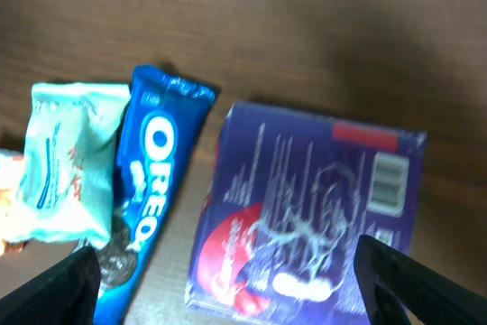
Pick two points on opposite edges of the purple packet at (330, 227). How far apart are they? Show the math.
Actual span ≈ 11.2 cm
Edge pixels: (204, 205), (410, 241)
Span in the image = √((410 − 204)² + (241 − 205)²) = 209 px
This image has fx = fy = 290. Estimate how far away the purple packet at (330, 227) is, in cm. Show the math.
Distance = focal length × actual span / span in the image = 290 × 11.2 / 209 = 15.5 cm
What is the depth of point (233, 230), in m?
0.158
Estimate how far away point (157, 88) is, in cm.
20.8
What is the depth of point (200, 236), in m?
0.161
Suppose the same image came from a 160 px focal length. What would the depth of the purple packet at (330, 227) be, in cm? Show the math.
Distance = focal length × actual span / span in the image = 160 × 11.2 / 209 = 8.6 cm
